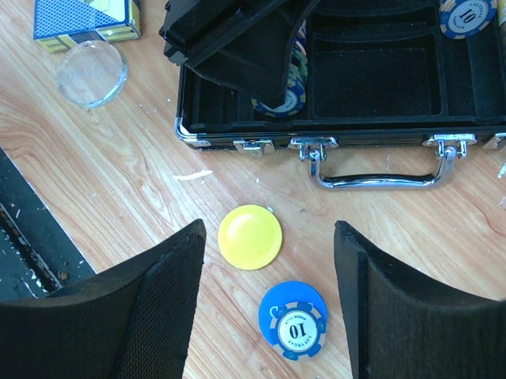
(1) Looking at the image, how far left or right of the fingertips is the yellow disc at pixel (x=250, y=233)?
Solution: Estimate: 2.0 centimeters to the left.
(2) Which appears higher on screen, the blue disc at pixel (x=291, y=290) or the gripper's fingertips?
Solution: The gripper's fingertips are higher in the image.
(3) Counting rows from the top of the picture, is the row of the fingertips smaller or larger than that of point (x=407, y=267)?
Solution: The row number is smaller for the fingertips.
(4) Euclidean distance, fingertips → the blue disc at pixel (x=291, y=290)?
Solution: 12.3 centimeters in a straight line.
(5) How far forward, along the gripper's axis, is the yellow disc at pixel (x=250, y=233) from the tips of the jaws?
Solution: About 6.2 centimeters along the axis.
